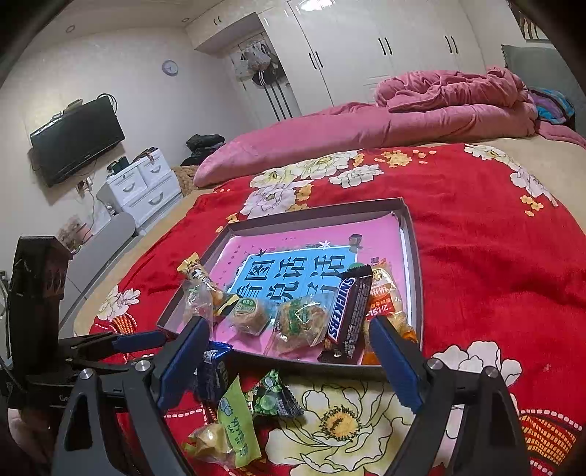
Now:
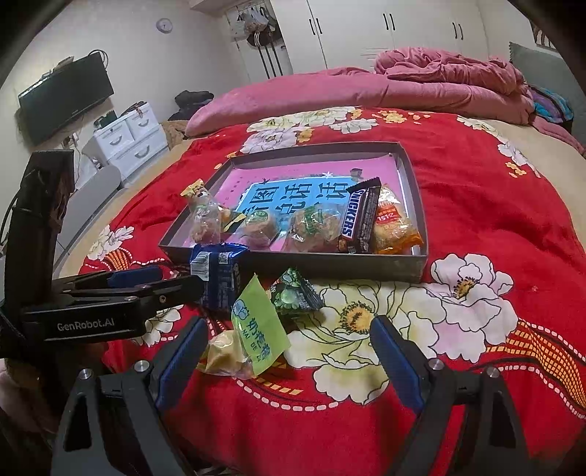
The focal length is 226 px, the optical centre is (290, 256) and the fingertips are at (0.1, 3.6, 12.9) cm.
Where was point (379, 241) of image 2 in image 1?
[368, 342]
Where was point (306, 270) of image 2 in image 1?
[292, 368]
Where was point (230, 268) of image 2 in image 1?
[214, 368]
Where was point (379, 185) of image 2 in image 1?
[371, 273]
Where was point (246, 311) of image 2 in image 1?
[230, 409]
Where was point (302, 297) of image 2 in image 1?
[281, 403]
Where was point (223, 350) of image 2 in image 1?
[208, 443]
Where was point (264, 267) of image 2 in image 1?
[250, 364]
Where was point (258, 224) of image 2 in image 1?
[245, 316]
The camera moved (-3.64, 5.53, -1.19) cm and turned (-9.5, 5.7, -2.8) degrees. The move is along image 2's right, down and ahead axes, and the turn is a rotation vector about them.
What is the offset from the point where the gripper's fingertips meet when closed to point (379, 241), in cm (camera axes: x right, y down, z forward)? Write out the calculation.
Match in image 1: (368, 342)
Lens distortion: too large to triangulate
Depth by eye ≈ 18.5 cm
Right of the camera ≈ 7.8 cm
Down from the camera ≈ -1.3 cm
From the fingertips = (right, down, depth) − fingertips = (7.8, -1.3, 18.5) − (0.1, 3.6, 12.9) = (7.7, -4.9, 5.6) cm
Between the fingers? no
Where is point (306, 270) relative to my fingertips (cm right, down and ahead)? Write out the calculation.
Match in image 1: (292, 368)
Lens distortion: too large to triangulate
Depth by eye ≈ 20.0 cm
Right of the camera = (x − centre x) × depth ÷ focal length = (306 − 290) × 20.0 ÷ 226 = 1.4 cm
Down from the camera = (y − centre y) × depth ÷ focal length = (270 − 256) × 20.0 ÷ 226 = 1.2 cm
From the fingertips = (right, down, depth) − fingertips = (1.4, 1.2, 20.0) − (0.1, 3.6, 12.9) = (1.3, -2.4, 7.1) cm
Between the fingers? no
